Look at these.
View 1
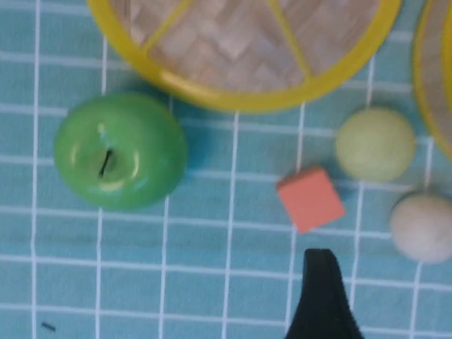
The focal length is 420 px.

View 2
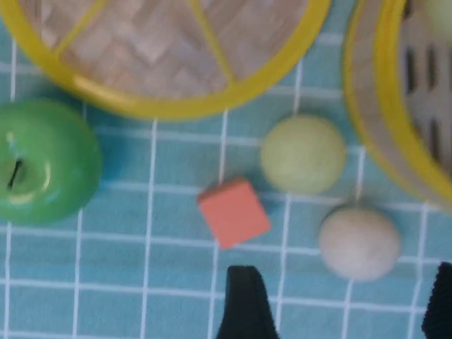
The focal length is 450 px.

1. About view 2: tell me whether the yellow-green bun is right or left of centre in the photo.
right
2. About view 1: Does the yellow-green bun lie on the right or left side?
right
